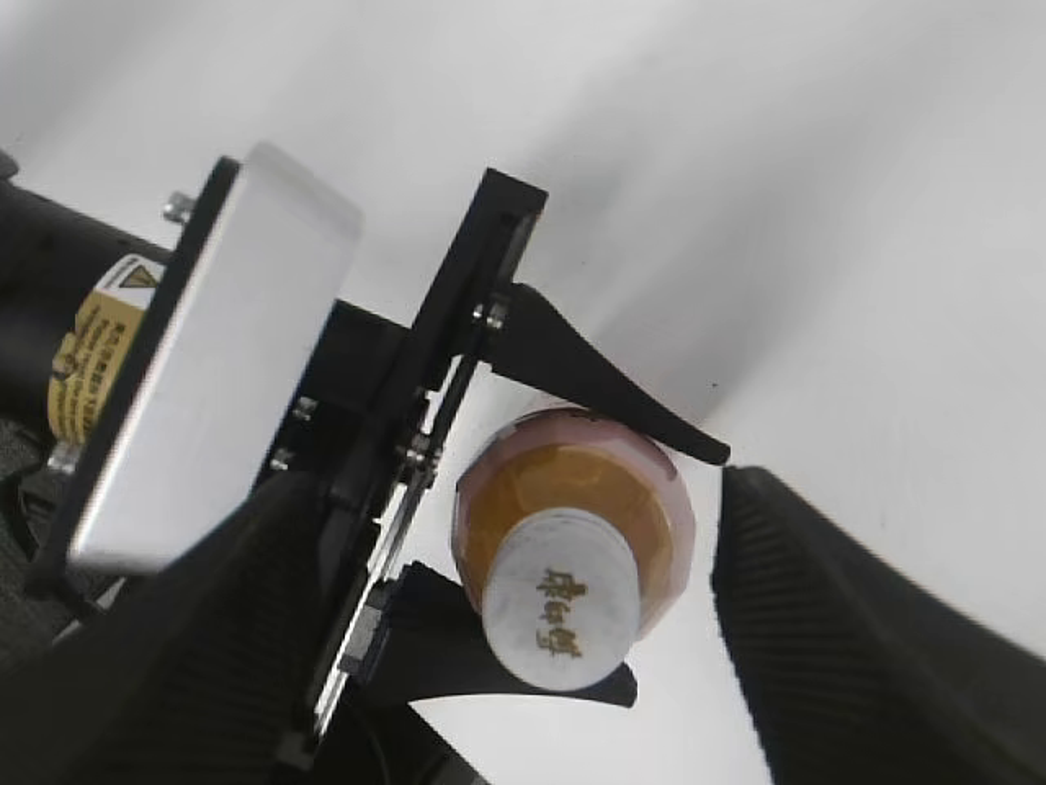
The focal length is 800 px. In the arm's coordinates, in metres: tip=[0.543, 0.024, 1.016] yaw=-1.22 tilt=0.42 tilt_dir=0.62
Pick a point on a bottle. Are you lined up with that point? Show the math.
Bottle: pixel (572, 540)
Where the gripper would land: (547, 463)
Gap right in the picture ≈ 0.008 m
Gap up in the picture ≈ -0.008 m
Picture right, in the arm's axes = (cos(yaw), sin(yaw)) = (cos(-1.22), sin(-1.22)) = (0.344, -0.939)
Picture up, in the arm's axes = (-sin(yaw), cos(yaw)) = (0.939, 0.344)
Move = gap right × picture right + gap up × picture up = 0.008 × (0.344, -0.939) + (-0.008) × (0.939, 0.344) = (-0.005, -0.010) m
New position = tip + move = (0.543, 0.024) + (-0.005, -0.010) = (0.538, 0.014) m
Length of the move = √((-0.005)² + (-0.010)²) = 0.011 m
Lined up (within 0.02 m)? 0.011 < 0.02, so yes
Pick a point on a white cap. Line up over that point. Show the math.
White cap: pixel (561, 592)
Where the gripper would land: (547, 463)
Gap right in the picture ≈ 0.006 m
Gap up in the picture ≈ -0.017 m
Picture right, in the arm's axes = (cos(yaw), sin(yaw)) = (cos(-1.22), sin(-1.22)) = (0.344, -0.939)
Picture up, in the arm's axes = (-sin(yaw), cos(yaw)) = (0.939, 0.344)
Move = gap right × picture right + gap up × picture up = 0.006 × (0.344, -0.939) + (-0.017) × (0.939, 0.344) = (-0.014, -0.011) m
New position = tip + move = (0.543, 0.024) + (-0.014, -0.011) = (0.529, 0.013) m
Length of the move = √((-0.014)² + (-0.011)²) = 0.018 m
Lined up before moving (within 0.02 m)? 0.018 < 0.02, so yes
